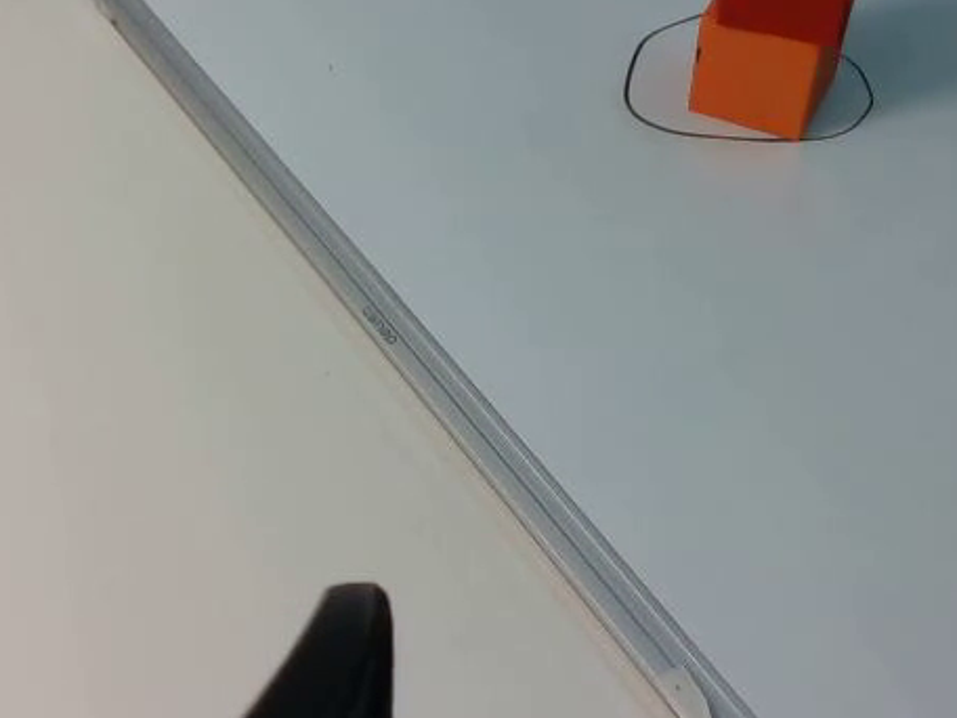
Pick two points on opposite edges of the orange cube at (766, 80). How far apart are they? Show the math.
Actual size ≈ 5.5 cm
Opposite edges: (697, 51), (818, 103)
Size in the image = √((818 − 697)² + (103 − 51)²) = 132 px
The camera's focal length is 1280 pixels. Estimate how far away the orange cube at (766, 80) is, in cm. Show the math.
Distance from the camera = focal length × actual size / size in the image = 1280 × 5.5 / 132 = 53.3 cm
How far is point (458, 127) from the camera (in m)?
0.571
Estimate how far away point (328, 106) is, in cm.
58.4
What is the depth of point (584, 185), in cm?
54.2
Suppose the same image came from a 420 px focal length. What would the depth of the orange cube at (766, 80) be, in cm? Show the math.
Distance from the camera = focal length × actual size / size in the image = 420 × 5.5 / 132 = 17.5 cm
